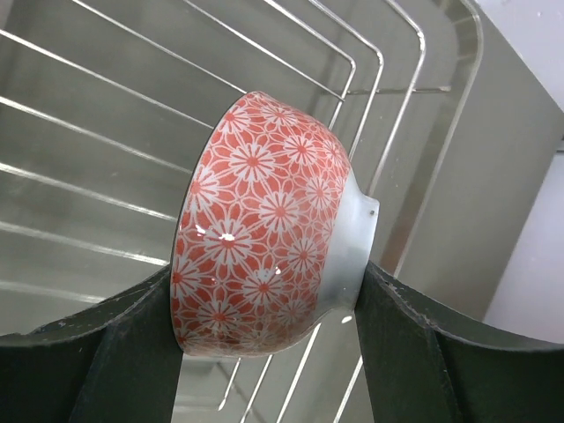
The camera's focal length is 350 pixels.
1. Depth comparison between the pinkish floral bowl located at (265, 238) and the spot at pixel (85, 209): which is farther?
The spot at pixel (85, 209)
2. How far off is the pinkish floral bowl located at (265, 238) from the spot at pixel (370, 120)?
22.9 centimetres
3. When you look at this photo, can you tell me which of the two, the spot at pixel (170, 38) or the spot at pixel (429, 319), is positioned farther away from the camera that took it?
The spot at pixel (170, 38)
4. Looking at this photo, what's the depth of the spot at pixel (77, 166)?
20.6 centimetres
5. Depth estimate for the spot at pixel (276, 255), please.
10.5 centimetres
